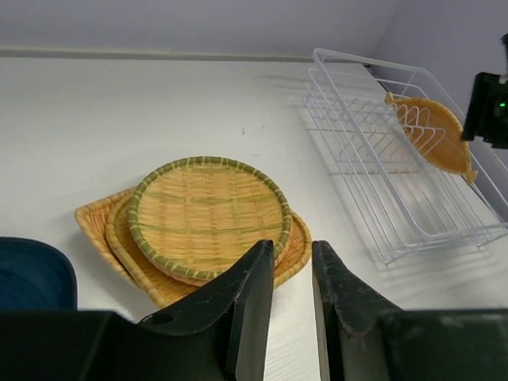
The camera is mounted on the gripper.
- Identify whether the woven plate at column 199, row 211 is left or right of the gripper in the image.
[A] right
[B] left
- B
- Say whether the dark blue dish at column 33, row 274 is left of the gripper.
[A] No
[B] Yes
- B
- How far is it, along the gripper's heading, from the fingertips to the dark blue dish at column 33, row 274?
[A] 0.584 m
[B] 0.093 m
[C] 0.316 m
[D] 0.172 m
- B
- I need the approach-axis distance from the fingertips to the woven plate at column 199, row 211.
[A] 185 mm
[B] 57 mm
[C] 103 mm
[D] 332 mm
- A
